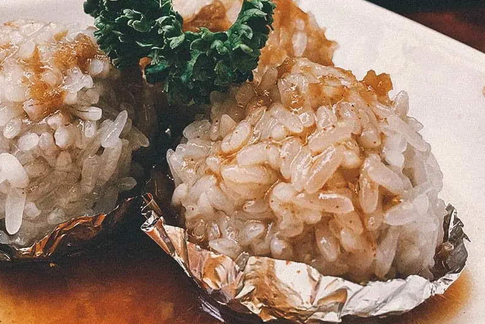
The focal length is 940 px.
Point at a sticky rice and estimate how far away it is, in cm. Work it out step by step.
Location: (311, 174)
Edge pixels: (178, 145), (445, 205)
Apparent size = √((445 - 178)² + (205 - 145)²) = 274 px
Real size ≈ 5.1 cm
Depth = focal length · real size / apparent size = 940 · 5.1 / 274 = 17.5 cm
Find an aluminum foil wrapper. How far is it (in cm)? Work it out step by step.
Location: (299, 284)
Edge pixels: (142, 228), (442, 292)
Apparent size = √((442 - 142)² + (292 - 228)²) = 307 px
Real size ≈ 5.7 cm
Depth = focal length · real size / apparent size = 940 · 5.7 / 307 = 17.5 cm
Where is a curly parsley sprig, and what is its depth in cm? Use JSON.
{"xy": [151, 2], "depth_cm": 19.1}
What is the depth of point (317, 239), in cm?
17.1
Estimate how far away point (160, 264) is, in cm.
19.9
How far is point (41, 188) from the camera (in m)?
0.184
